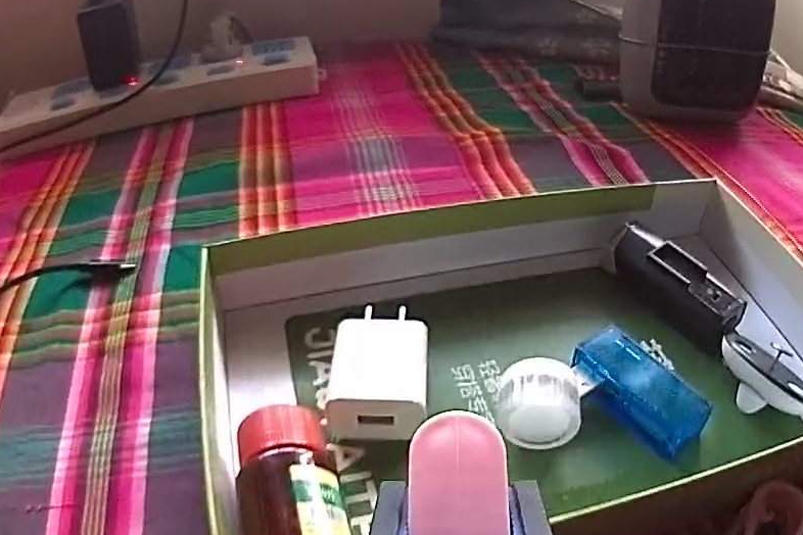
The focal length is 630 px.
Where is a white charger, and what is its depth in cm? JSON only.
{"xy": [377, 370], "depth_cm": 20.9}
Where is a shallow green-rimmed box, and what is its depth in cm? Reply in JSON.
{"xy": [263, 292], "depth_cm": 25.3}
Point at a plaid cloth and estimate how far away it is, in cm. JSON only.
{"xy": [19, 531], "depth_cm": 17.5}
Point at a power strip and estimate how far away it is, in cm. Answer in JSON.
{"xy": [269, 70], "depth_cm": 40.4}
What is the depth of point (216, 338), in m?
0.22
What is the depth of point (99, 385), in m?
0.23
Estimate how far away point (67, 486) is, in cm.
19.0
